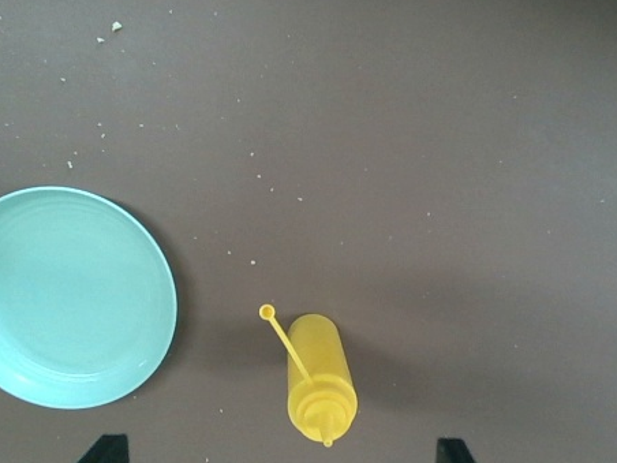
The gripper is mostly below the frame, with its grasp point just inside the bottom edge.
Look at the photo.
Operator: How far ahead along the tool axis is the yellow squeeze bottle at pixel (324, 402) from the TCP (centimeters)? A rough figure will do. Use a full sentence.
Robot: Along the tool axis, the yellow squeeze bottle at pixel (324, 402) sits beyond the tool tip by 18 cm.
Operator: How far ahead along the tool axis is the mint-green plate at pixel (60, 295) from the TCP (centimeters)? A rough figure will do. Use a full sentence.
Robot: Along the tool axis, the mint-green plate at pixel (60, 295) sits beyond the tool tip by 31 cm.
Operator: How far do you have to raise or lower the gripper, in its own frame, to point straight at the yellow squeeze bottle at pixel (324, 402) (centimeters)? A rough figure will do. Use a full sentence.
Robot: The up/down move of the end effector in its own frame that lines it up with the yellow squeeze bottle at pixel (324, 402) is 6 cm down.
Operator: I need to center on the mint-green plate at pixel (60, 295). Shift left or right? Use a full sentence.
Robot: Relative to the end effector, the mint-green plate at pixel (60, 295) falls on the left.
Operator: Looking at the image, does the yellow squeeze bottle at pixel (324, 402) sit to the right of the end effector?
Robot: yes
